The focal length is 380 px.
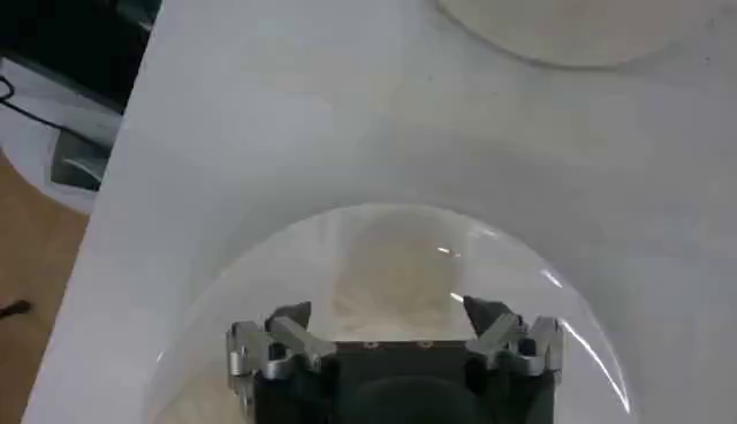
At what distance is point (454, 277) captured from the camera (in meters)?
0.252

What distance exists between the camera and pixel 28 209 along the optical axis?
97.3cm

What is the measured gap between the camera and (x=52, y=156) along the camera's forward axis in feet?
2.503

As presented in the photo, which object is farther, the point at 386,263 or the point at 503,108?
the point at 503,108

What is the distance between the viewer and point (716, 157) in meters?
0.288

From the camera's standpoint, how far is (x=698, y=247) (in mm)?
276

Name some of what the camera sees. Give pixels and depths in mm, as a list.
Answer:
- pale bun (392,270): 250 mm

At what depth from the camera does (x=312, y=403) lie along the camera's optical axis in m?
0.113

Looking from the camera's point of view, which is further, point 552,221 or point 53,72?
point 53,72

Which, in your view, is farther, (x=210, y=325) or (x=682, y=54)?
(x=682, y=54)

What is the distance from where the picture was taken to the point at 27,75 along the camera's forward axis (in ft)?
2.413

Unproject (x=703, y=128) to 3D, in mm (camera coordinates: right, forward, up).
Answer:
(261, 291, 70)

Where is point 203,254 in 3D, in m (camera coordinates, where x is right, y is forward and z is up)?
(-0.117, 0.260, -0.025)

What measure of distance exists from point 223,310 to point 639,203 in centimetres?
30.6

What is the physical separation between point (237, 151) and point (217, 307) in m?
0.111

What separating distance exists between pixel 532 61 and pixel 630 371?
0.786ft

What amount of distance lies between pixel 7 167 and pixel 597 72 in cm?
134.0

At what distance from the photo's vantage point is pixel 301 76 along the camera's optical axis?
28.4 cm
